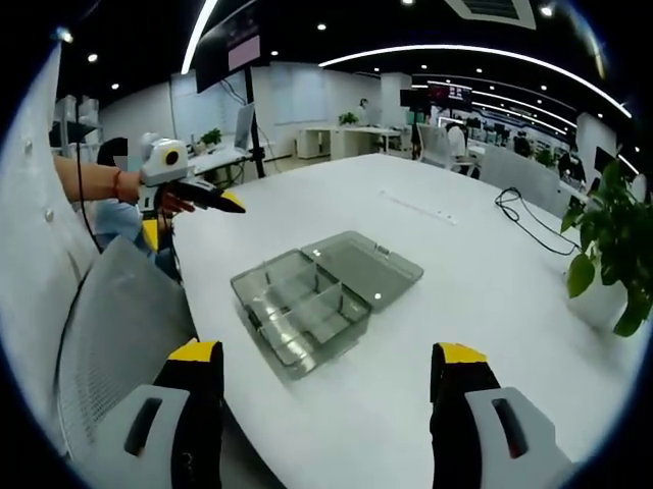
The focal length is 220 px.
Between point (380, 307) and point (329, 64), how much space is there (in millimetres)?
6337

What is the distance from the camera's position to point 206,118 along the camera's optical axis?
11.750 ft

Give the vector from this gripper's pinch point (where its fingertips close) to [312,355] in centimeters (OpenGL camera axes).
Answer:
(-1.8, -4.3, -6.8)

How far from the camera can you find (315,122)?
4.843 metres

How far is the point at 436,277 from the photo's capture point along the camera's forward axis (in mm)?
325

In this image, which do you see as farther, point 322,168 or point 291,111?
point 291,111

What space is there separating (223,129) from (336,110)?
2.959m

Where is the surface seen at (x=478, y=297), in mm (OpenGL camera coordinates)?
(240, -78, -275)

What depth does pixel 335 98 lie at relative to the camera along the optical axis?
4.801 m

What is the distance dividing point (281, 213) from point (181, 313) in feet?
1.165

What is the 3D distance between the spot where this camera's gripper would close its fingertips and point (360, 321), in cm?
10.2

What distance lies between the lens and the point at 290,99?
4281 millimetres

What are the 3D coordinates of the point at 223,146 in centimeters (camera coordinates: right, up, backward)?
(-149.5, 149.3, -262.6)

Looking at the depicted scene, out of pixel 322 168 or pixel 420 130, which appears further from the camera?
pixel 420 130

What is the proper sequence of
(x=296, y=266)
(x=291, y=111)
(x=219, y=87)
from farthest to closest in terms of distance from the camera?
(x=291, y=111)
(x=219, y=87)
(x=296, y=266)

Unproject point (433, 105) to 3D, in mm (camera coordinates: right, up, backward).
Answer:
(1367, 1846, -2071)

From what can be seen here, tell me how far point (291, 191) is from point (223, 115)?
467.6cm

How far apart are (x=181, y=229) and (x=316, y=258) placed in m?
0.455

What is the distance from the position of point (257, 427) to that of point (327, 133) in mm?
5236

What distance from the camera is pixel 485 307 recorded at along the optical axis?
0.258 meters

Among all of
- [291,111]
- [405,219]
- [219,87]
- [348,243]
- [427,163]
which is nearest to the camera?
[348,243]

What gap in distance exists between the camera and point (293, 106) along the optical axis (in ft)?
14.422

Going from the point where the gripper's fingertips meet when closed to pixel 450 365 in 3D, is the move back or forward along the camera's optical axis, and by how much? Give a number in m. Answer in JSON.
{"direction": "back", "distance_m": 0.043}

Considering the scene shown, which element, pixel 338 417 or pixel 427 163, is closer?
pixel 338 417

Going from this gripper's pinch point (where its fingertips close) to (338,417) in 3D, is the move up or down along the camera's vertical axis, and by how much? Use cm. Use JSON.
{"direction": "down", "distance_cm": 10.6}

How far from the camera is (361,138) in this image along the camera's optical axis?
153.22 inches

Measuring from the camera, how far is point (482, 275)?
1.032 feet
